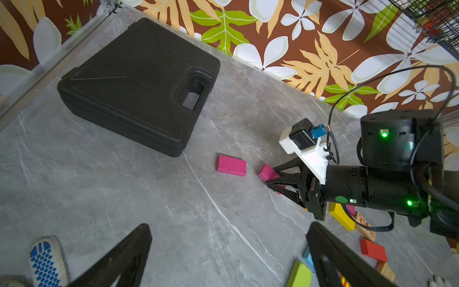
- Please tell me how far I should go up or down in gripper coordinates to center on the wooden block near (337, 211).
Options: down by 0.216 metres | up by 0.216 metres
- down by 0.216 metres
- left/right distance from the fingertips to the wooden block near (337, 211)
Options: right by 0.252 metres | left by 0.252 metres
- right by 0.252 metres
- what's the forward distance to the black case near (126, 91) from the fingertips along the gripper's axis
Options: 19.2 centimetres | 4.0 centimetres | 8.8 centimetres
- 19.2 centimetres
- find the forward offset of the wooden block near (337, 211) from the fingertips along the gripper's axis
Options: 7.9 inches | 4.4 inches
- 7.9 inches
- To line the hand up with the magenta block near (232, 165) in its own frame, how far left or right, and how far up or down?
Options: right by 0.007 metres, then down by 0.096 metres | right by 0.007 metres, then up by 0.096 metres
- right by 0.007 metres, then down by 0.096 metres
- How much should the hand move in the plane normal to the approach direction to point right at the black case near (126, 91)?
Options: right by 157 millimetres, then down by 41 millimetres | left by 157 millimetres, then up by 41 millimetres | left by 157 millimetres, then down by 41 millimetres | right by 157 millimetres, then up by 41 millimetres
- left by 157 millimetres, then up by 41 millimetres
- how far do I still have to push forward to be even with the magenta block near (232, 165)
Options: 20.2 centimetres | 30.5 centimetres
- 20.2 centimetres
